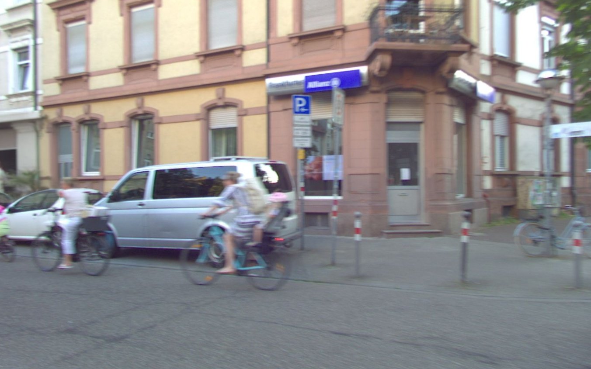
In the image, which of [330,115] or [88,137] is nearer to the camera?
[330,115]

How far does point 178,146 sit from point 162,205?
245 inches

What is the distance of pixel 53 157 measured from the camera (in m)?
17.3

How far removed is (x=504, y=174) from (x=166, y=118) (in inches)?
453

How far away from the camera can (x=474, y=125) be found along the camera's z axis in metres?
13.2

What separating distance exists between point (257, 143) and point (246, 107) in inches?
45.3

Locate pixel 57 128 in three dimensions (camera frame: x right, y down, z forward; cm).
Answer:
(-953, -219, 1746)

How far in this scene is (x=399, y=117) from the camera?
458 inches

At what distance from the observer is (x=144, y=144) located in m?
16.7

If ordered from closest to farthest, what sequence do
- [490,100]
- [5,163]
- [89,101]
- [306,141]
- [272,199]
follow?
[272,199]
[306,141]
[490,100]
[89,101]
[5,163]

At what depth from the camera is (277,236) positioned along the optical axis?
603 cm

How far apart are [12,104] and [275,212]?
17.1 meters

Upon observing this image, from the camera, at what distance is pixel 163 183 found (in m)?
8.63

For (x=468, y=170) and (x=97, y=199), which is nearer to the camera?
(x=97, y=199)

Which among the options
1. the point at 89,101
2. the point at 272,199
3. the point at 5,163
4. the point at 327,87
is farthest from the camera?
the point at 5,163

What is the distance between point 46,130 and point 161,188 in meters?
11.3

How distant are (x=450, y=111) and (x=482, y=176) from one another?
3048 mm

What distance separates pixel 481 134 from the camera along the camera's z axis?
13.8 meters

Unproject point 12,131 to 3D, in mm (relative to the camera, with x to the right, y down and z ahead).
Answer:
(-11777, -2147, 18209)

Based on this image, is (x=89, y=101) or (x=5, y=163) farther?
(x=5, y=163)

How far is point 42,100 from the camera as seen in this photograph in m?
17.4

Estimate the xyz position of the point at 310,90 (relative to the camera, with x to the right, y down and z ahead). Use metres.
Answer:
(0.39, -2.44, 11.56)

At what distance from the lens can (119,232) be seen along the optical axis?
7.51 metres
